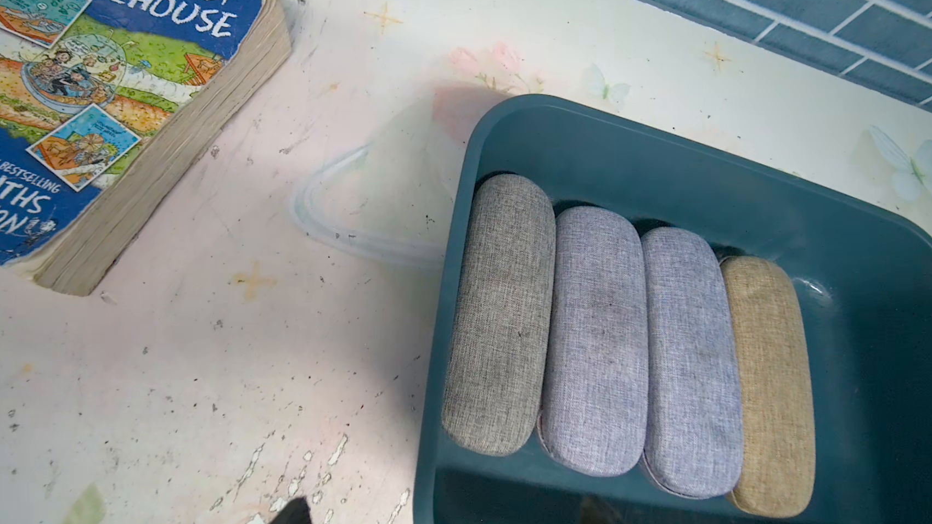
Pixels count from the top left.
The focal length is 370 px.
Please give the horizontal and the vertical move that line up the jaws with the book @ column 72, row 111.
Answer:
195 mm to the left / 78 mm up.
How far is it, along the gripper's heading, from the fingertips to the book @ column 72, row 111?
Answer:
Approx. 149 mm.
